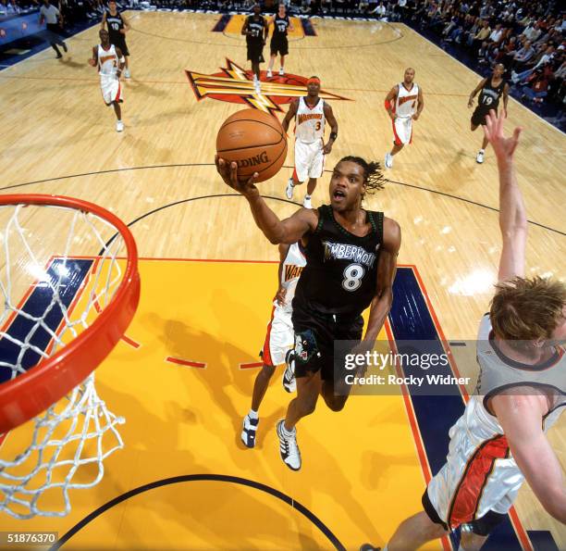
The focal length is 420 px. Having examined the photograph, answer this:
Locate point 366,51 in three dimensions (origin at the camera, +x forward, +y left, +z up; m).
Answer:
(14.80, -2.98, 7.97)

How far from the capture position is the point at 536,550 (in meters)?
2.65

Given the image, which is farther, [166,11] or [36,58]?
[166,11]

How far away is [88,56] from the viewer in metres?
11.9

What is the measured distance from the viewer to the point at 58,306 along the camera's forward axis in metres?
4.09

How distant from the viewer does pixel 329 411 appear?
132 inches

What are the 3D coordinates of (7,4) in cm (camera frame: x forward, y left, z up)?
(1579, 1045, 1030)

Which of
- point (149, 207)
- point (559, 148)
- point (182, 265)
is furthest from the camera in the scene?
point (559, 148)

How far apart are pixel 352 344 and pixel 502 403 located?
123 centimetres

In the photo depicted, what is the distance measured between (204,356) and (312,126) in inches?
138

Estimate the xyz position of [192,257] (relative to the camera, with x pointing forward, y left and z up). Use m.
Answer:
(4.90, 1.06, 0.21)

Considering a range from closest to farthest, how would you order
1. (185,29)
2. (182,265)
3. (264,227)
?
(264,227)
(182,265)
(185,29)

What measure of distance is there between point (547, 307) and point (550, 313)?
0.02 metres

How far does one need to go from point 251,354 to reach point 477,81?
1270 cm

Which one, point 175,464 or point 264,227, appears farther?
point 175,464

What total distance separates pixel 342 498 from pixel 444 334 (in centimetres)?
205

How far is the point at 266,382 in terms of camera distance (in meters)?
2.95

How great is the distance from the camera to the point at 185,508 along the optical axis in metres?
2.72

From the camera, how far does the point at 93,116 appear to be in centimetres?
844

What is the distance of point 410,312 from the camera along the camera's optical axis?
14.4 feet

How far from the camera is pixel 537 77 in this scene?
39.5 feet

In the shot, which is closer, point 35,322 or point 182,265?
point 35,322

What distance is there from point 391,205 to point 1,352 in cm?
516
